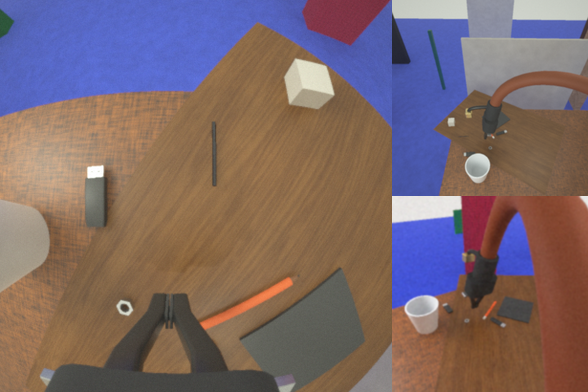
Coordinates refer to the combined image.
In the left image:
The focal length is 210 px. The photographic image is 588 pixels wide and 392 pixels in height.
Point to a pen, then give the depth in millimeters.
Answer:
(249, 303), 147 millimeters

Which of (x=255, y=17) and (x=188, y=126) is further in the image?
(x=255, y=17)

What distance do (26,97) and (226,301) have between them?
167.0 cm

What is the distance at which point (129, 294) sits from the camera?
15.7 cm

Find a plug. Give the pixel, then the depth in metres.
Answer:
(96, 197), 0.154 metres

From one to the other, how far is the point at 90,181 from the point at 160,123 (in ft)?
0.240

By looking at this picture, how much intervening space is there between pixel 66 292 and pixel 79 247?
1.97 inches

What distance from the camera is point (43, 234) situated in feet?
0.500

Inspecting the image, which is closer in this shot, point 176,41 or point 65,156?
point 65,156

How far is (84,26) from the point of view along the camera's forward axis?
1.070m

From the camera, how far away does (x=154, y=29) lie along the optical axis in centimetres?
104.2

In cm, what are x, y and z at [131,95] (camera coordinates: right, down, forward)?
(-5.4, -8.9, 16.7)

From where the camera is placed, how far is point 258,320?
15.2 centimetres

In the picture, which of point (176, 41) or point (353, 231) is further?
point (176, 41)

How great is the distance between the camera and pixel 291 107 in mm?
162

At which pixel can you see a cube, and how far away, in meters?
(308, 84), 0.133 meters

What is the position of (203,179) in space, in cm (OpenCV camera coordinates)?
(0.5, -1.3, 16.0)

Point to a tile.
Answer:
(309, 334)

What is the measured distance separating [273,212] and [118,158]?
0.425ft

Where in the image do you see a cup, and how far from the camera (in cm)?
[1, 242], 9.6 cm

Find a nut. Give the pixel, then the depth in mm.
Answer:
[123, 309], 153 mm

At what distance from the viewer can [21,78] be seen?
1.066 metres

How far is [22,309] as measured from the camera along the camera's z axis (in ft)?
0.521
